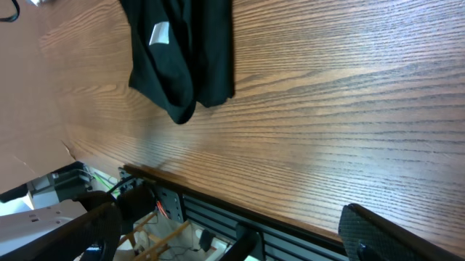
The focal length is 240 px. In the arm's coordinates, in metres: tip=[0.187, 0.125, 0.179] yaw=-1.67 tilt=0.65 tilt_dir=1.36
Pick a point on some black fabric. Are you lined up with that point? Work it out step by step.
Black fabric: pixel (183, 69)
Going straight down, the gripper lands at: (345, 110)
Error right in the image ≈ -0.203 m
Error up in the image ≈ 0.029 m
Image right, in the arm's axes = (cos(yaw), sin(yaw)) = (cos(-1.67), sin(-1.67)) = (-0.099, -0.995)
Image up, in the arm's axes = (-sin(yaw), cos(yaw)) = (0.995, -0.099)
Move = error right × image right + error up × image up = -0.203 × (-0.099, -0.995) + 0.029 × (0.995, -0.099) = (0.049, 0.199) m
Goal = tip + move = (0.187, 0.125) + (0.049, 0.199) = (0.236, 0.324) m
Distance to move = √(0.049² + 0.199²) = 0.205 m
Lined up (within 0.02 m)? 0.205 ≥ 0.02, so no
